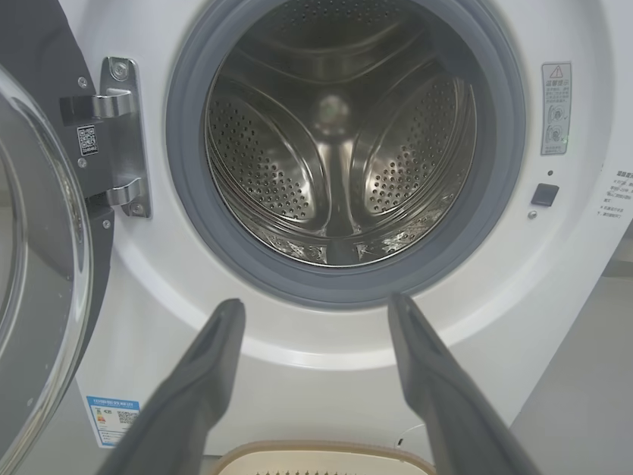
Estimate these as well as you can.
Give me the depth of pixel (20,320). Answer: 0.213 m
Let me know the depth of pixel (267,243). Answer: 0.398 m
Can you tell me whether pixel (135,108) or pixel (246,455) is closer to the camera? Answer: pixel (135,108)
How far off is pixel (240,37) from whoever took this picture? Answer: 0.285 m
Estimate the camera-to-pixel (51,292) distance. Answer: 0.205 m
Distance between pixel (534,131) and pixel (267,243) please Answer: 0.273 m
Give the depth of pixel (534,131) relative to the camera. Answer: 0.321 m
